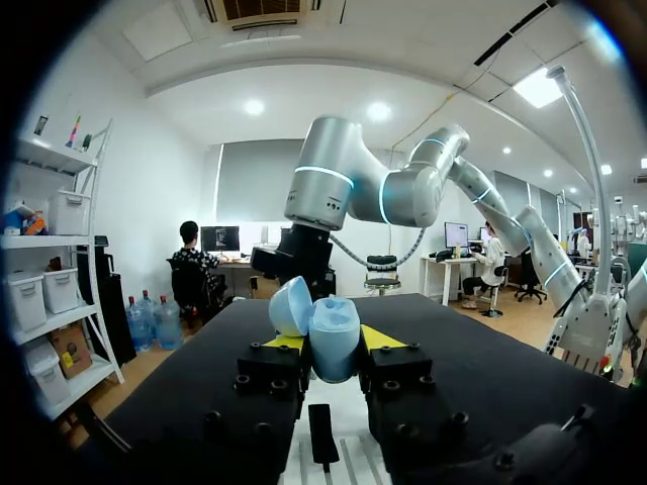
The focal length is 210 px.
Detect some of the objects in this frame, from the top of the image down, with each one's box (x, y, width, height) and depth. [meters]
1. computer monitor: [445, 222, 24, 27], 2.660 m
2. computer monitor: [200, 226, 40, 26], 2.481 m
3. white desk: [421, 257, 57, 49], 2.329 m
4. black office chair: [167, 259, 59, 64], 1.755 m
5. black office chair: [480, 266, 29, 52], 1.971 m
6. blue water jug: [155, 295, 29, 55], 1.342 m

